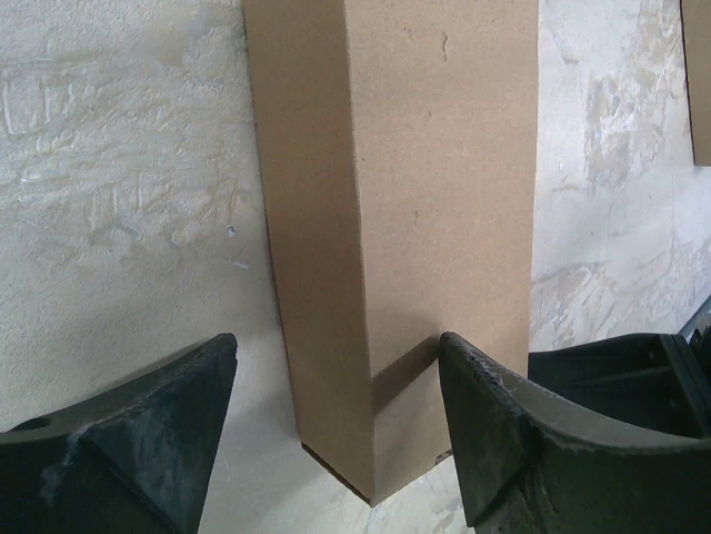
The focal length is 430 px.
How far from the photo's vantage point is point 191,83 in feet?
0.46

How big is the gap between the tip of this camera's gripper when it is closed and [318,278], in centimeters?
2.4

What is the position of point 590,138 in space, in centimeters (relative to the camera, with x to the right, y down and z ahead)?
(16.1, -9.3, 30.0)

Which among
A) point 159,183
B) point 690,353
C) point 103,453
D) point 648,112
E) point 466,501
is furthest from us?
point 648,112

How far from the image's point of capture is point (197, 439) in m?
0.11

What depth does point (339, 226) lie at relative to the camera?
0.13 metres

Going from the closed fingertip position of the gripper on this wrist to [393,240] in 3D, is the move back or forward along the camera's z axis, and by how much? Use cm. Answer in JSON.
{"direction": "back", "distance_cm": 1.8}

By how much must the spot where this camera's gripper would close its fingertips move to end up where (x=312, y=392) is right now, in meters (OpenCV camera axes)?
(-0.010, 0.022, 0.018)

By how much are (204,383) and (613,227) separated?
34.1 cm

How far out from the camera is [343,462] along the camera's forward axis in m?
0.16

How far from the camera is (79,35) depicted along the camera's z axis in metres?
0.12

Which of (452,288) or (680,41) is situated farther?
(680,41)

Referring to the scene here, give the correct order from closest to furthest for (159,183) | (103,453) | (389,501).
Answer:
(103,453) → (159,183) → (389,501)

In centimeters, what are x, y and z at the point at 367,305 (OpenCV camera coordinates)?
(0.2, 1.0, 12.8)

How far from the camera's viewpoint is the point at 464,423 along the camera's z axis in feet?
0.38

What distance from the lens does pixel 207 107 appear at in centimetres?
14.4

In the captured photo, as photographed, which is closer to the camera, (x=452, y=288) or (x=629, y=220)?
(x=452, y=288)

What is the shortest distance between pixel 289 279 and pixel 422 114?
2.89 inches

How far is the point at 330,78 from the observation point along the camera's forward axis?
0.12 meters

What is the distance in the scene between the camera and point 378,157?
0.398 ft

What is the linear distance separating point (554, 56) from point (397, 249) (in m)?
0.21

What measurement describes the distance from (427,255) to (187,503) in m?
0.10

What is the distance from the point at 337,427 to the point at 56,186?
0.386 ft

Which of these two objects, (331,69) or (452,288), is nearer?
(331,69)

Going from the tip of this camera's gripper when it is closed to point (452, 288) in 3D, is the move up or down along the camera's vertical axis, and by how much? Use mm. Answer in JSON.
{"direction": "up", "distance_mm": 19}

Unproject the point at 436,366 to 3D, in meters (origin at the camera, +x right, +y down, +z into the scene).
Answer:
(0.027, 0.034, 0.153)

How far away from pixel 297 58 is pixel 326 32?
0.01 m
